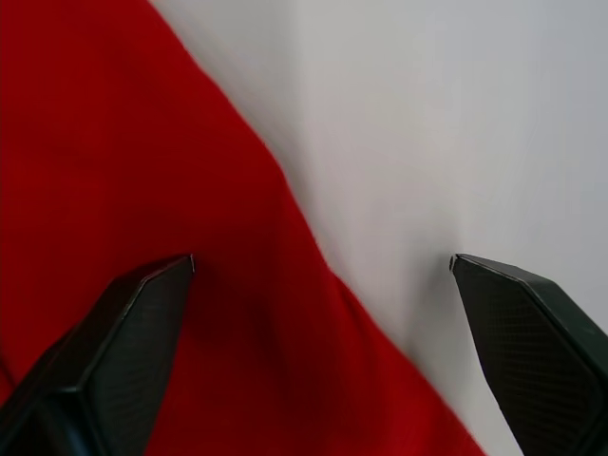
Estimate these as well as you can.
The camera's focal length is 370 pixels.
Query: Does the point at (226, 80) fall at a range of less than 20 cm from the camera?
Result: Yes
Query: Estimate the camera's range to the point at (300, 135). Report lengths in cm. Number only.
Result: 10.2
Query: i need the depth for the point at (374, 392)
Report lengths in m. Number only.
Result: 0.095
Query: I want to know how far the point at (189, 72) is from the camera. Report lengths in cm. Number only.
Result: 9.8
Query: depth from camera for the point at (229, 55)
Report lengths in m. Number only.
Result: 0.102
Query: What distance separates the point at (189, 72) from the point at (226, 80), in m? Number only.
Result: 0.010
